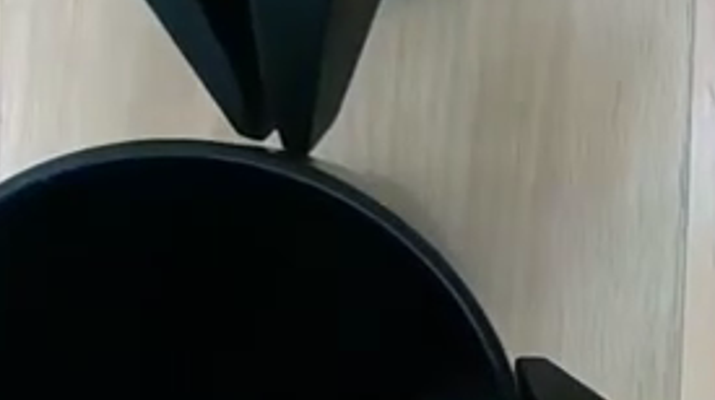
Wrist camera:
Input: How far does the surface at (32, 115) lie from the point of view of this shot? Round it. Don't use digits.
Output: twenty-five centimetres
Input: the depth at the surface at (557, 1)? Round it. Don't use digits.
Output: twenty-two centimetres
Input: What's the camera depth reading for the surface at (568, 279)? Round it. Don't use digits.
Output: twenty-two centimetres
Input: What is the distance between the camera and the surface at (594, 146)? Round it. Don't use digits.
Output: twenty-two centimetres
